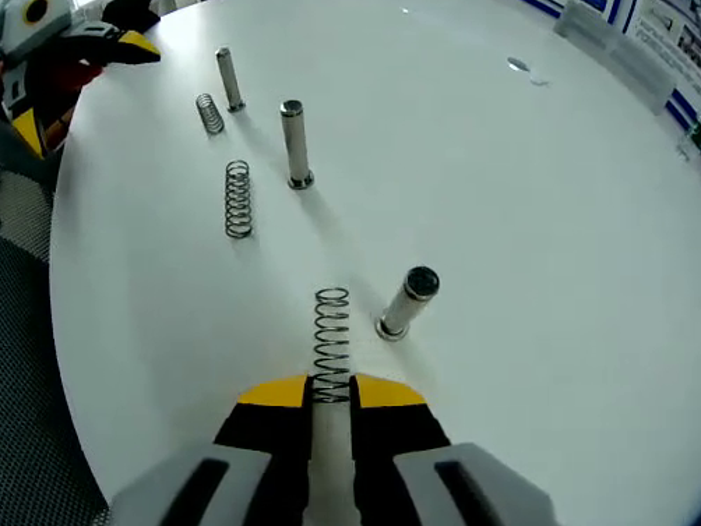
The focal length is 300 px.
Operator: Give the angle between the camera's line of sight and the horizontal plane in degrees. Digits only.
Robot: 64
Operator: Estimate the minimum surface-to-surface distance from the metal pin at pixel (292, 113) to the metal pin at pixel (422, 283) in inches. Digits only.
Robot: 3.6
